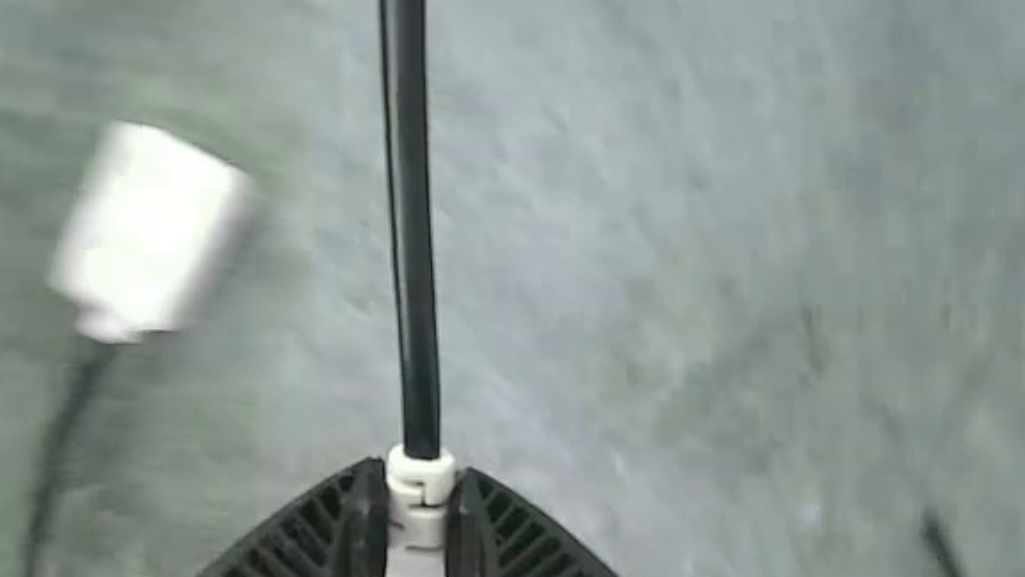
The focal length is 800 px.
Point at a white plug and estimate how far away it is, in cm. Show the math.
Location: (157, 211)
Edge pixels: (91, 337), (188, 142)
Apparent span = sqrt((188 - 91)^2 + (337 - 142)^2) = 218 px
Real span ≈ 5.9 cm
Distance from the camera = focal length * real span / apparent span = 800 * 5.9 / 218 = 21.7 cm
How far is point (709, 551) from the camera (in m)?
0.24
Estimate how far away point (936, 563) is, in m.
0.24
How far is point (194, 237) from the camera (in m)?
0.21
